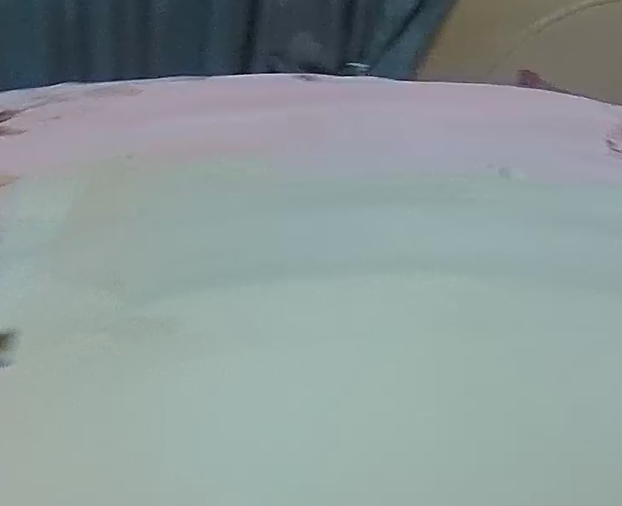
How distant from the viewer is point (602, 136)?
0.552 meters

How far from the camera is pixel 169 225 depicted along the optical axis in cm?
31.1

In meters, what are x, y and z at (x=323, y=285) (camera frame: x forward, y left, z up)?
(0.264, -0.005, -0.013)

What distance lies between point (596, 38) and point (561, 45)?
0.123 meters

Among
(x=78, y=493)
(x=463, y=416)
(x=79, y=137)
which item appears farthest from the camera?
(x=79, y=137)

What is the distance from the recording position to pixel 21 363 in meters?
0.215

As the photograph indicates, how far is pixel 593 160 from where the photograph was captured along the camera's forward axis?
0.487 metres

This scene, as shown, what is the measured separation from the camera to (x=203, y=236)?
0.301 m

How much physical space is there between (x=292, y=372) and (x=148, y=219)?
140 mm

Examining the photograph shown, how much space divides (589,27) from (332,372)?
1832 mm

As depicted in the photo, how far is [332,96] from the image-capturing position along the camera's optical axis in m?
0.522

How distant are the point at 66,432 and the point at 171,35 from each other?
4.865 ft

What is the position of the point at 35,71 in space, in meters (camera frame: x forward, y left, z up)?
(1.465, 0.703, 0.496)

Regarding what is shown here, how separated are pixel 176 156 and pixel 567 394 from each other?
0.275 m

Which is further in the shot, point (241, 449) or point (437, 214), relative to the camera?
point (437, 214)

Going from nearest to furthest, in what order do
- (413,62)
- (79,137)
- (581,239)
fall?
1. (581,239)
2. (79,137)
3. (413,62)

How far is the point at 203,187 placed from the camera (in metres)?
0.349

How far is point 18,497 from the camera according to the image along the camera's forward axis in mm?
162

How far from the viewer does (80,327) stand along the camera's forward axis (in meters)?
0.236

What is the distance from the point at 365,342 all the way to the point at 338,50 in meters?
1.521

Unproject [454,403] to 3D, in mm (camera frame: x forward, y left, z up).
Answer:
(200, -48, -49)

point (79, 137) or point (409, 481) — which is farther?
point (79, 137)

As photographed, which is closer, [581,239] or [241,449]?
[241,449]
